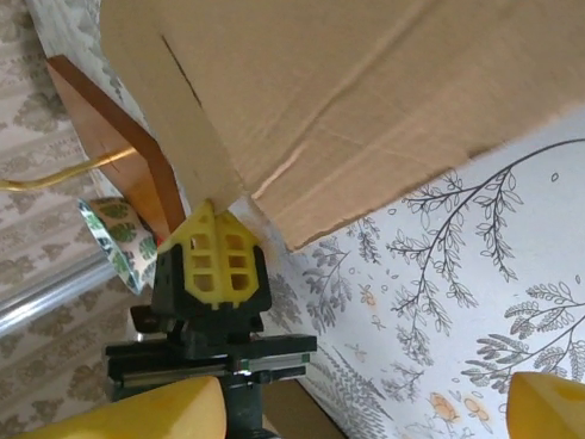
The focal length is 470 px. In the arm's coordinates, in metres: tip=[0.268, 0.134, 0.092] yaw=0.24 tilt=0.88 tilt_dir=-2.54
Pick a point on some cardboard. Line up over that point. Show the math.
Cardboard: pixel (409, 22)
Where the gripper would land: (571, 219)
Gap right in the image ≈ -0.053 m
Gap up in the image ≈ 0.047 m
Image right, in the arm's axes = (cos(yaw), sin(yaw)) = (cos(0.24), sin(0.24)) = (0.971, 0.238)
Image up, in the arm's axes = (-sin(yaw), cos(yaw)) = (-0.238, 0.971)
Move = gap right × image right + gap up × image up = -0.053 × (0.971, 0.238) + 0.047 × (-0.238, 0.971) = (-0.063, 0.033) m
New position = tip + move = (0.268, 0.134) + (-0.063, 0.033) = (0.205, 0.167) m
Length of the move = √((-0.063)² + 0.033²) = 0.071 m
Lined up before the move (within 0.02 m)? 0.071 ≥ 0.02, so no
